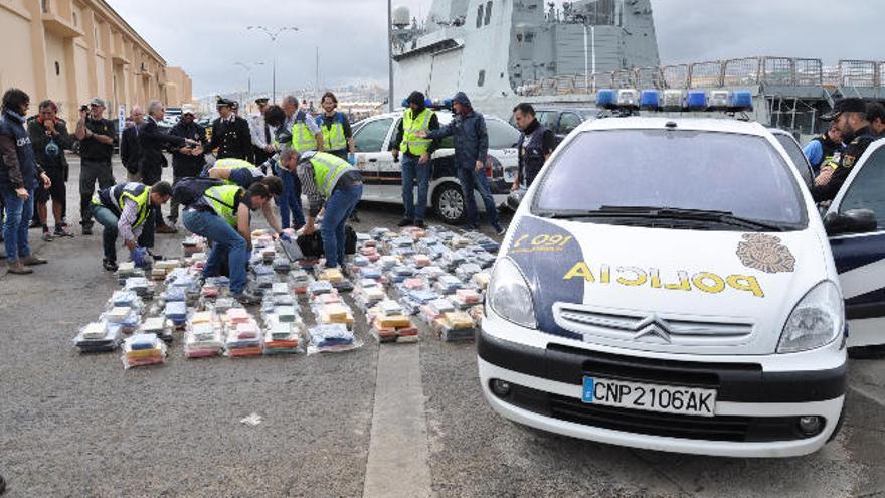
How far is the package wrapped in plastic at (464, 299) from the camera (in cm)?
559.8
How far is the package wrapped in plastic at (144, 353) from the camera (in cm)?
443.8
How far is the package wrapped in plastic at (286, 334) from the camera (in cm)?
465.6
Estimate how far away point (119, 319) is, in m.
5.070
